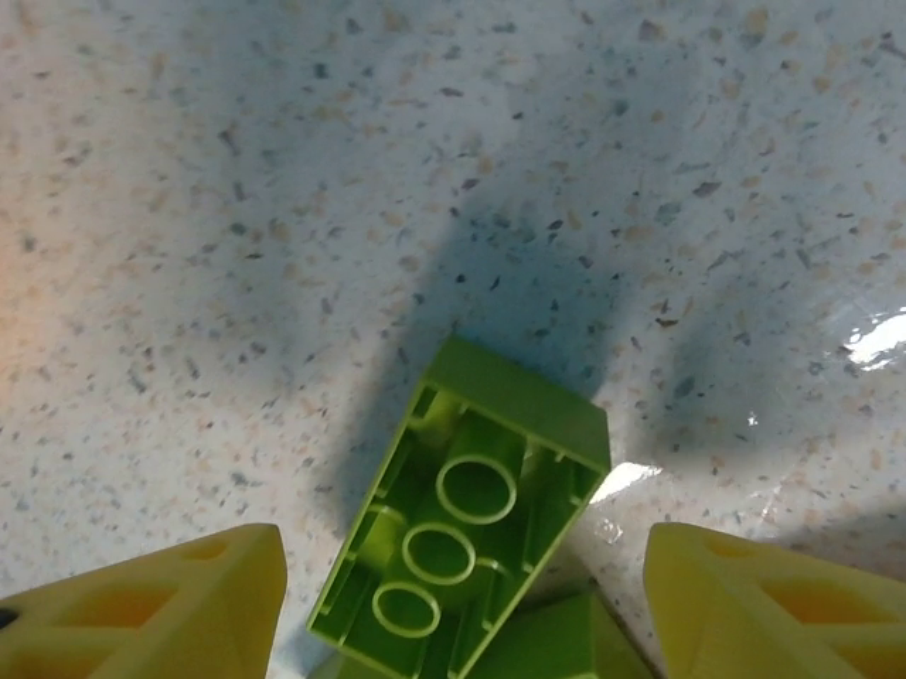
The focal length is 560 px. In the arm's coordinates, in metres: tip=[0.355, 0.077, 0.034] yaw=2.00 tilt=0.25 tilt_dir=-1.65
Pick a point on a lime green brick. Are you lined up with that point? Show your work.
Lime green brick: pixel (460, 524)
Spot straight below the gripper: (464, 546)
Offset right in the picture ≈ -0.001 m
Offset up in the picture ≈ 0.004 m
Picture right, in the arm's axes = (cos(yaw), sin(yaw)) = (cos(2.00), sin(2.00)) = (-0.416, 0.909)
Picture up, in the arm's axes = (-sin(yaw), cos(yaw)) = (-0.909, -0.416)
Move = offset right · picture right + offset up · picture up = -0.001 · (-0.416, 0.909) + 0.004 · (-0.909, -0.416) = (-0.003, -0.003) m
Goal = tip + move = (0.355, 0.077) + (-0.003, -0.003) = (0.352, 0.074) m
Length of the move = √((-0.003)² + (-0.003)²) = 0.004 m
Lined up (within 0.02 m)? 0.004 < 0.02, so yes
